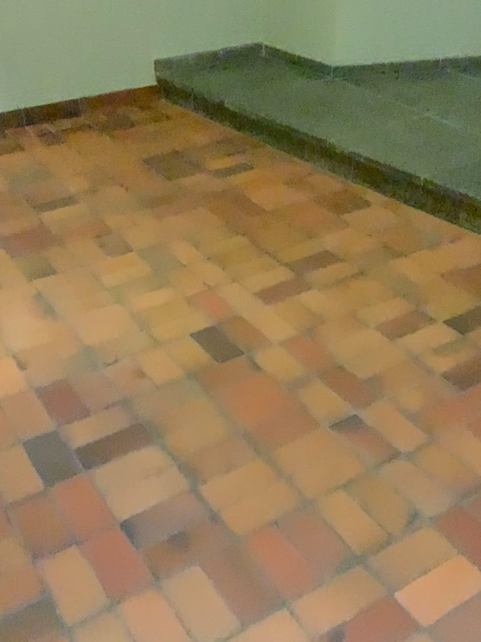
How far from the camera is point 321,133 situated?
143 inches

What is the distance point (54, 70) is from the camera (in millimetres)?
4119

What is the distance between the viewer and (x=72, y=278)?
2.84 meters

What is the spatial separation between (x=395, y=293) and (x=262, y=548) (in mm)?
1192

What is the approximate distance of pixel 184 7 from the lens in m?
4.34

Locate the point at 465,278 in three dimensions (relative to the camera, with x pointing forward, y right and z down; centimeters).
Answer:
(275, 80, -15)

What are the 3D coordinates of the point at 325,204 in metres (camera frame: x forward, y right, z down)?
(3.32, 0.36, -0.50)

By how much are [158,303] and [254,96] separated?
1.81 m

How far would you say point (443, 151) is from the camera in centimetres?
334

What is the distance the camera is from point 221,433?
2.11 m

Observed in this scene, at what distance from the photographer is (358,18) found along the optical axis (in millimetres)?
4096

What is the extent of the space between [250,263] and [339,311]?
46 cm

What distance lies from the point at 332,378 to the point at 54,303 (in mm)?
1010

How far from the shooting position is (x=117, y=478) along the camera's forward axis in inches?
78.3

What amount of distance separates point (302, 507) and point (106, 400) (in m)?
0.68

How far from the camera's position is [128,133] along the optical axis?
4.04 meters

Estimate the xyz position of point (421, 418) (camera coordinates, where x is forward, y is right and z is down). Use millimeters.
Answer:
(2127, 494, 267)

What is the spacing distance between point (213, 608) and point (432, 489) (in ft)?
2.03
